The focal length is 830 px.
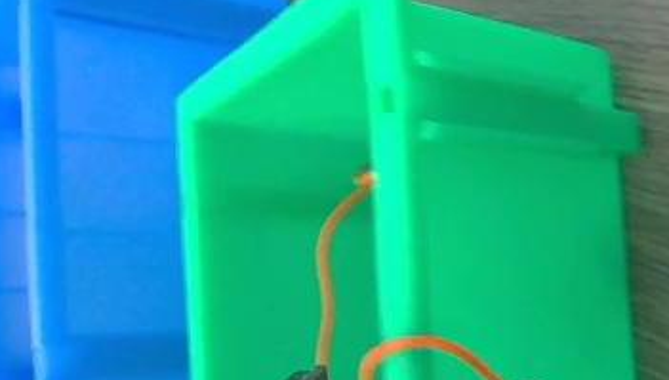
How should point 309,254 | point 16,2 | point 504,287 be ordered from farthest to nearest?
point 16,2 → point 309,254 → point 504,287

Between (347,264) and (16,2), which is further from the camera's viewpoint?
(16,2)

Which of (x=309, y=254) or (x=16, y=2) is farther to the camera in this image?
(x=16, y=2)

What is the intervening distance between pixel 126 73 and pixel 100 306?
90 millimetres

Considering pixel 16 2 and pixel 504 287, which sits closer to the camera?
pixel 504 287

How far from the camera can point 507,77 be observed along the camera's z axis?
0.185 metres

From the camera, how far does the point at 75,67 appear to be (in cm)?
31.9

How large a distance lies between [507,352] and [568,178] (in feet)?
0.155

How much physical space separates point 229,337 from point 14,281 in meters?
0.204

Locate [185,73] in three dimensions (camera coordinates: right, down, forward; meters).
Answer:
(-0.057, -0.045, 0.345)

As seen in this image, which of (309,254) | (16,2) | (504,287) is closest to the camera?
(504,287)

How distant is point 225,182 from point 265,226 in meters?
0.018

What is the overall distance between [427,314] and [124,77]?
204 millimetres

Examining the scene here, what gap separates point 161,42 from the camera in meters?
0.343

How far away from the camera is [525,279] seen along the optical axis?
18.3cm

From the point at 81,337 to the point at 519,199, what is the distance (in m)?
0.174

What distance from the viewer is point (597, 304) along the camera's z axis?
198 millimetres

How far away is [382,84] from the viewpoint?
0.172 meters

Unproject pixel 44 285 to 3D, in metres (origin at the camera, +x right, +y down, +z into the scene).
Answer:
(-0.097, 0.033, 0.291)

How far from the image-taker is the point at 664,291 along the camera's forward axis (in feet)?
0.649

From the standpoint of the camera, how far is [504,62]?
18.7 centimetres

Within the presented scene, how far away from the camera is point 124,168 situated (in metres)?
0.319

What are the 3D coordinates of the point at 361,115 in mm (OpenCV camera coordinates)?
(9, -22, 259)
